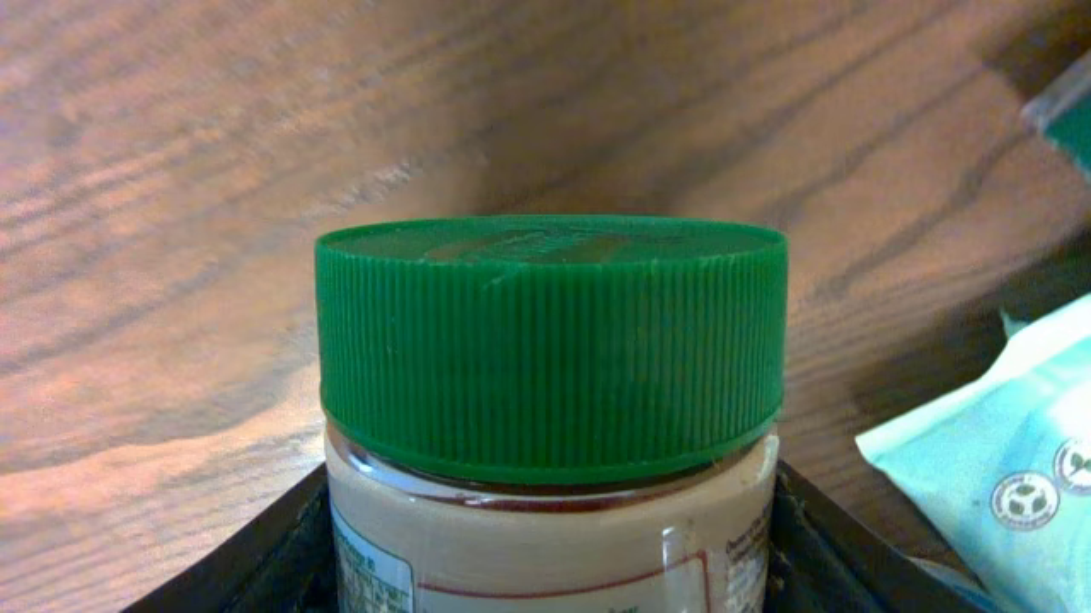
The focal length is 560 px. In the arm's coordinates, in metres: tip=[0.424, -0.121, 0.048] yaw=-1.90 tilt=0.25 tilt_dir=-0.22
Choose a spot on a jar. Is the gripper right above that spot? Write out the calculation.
Jar: at (551, 348)
Spot straight below the gripper: (546, 397)
Offset right in the image: about 0.002 m
Offset up in the image: about 0.038 m
Image right, in the arm's axes = (cos(yaw), sin(yaw)) = (cos(-1.90), sin(-1.90)) = (-0.323, -0.946)
Image up, in the arm's axes = (-sin(yaw), cos(yaw)) = (0.946, -0.323)
Move = offset right * image right + offset up * image up = 0.002 * (-0.323, -0.946) + 0.038 * (0.946, -0.323) = (0.035, -0.014) m
Goal = tip + move = (0.424, -0.121) + (0.035, -0.014) = (0.459, -0.135) m
Length of the move = sqrt(0.035^2 + (-0.014)^2) = 0.038 m
Lined up (within 0.02 m)? 0.038 >= 0.02, so no
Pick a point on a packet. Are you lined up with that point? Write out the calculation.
Packet: at (982, 453)
Spot straight below the gripper: (546, 397)
Offset right in the image: about 0.104 m
Offset up in the image: about -0.006 m
Image right, in the arm's axes = (cos(yaw), sin(yaw)) = (cos(-1.90), sin(-1.90)) = (-0.323, -0.946)
Image up, in the arm's axes = (-sin(yaw), cos(yaw)) = (0.946, -0.323)
Move = offset right * image right + offset up * image up = 0.104 * (-0.323, -0.946) + (-0.006) * (0.946, -0.323) = (-0.039, -0.096) m
Goal = tip + move = (0.424, -0.121) + (-0.039, -0.096) = (0.385, -0.217) m
Length of the move = sqrt((-0.039)^2 + (-0.096)^2) = 0.104 m
Lined up (within 0.02 m)? 0.104 >= 0.02, so no
